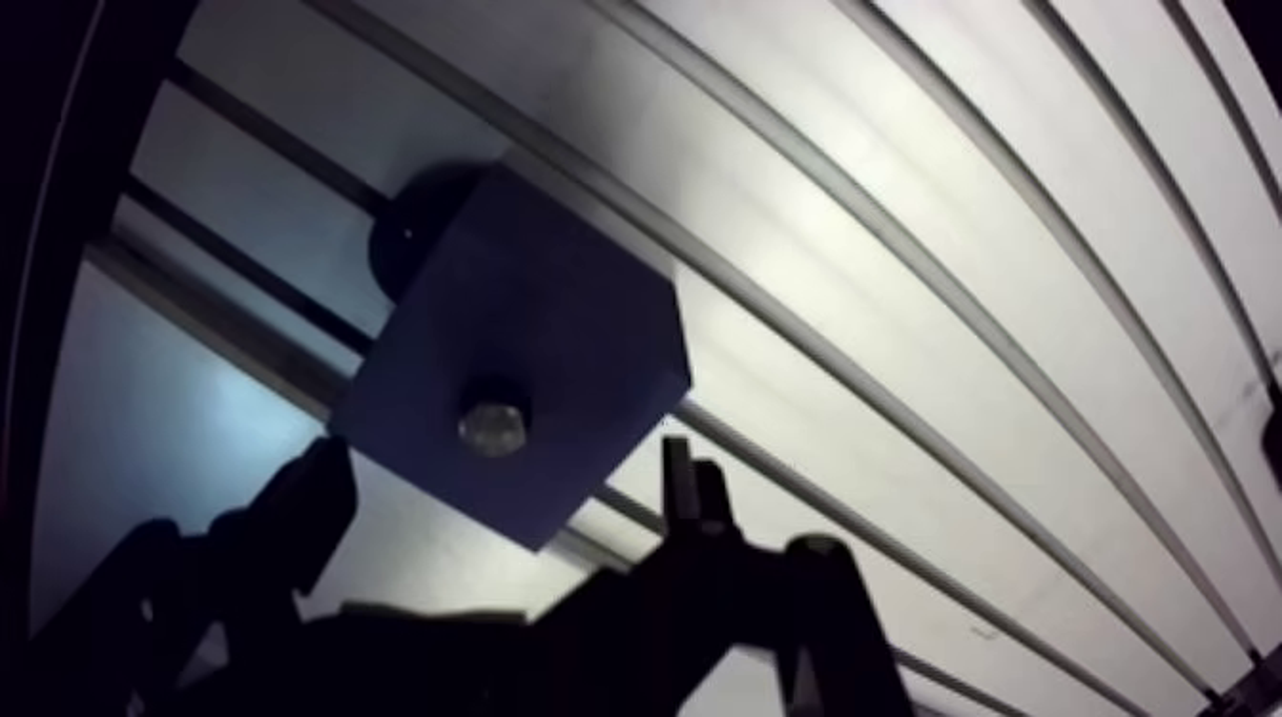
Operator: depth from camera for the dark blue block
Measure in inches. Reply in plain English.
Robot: The dark blue block lies at roughly 7.1 inches from the camera.
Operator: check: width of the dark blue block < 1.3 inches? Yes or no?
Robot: no
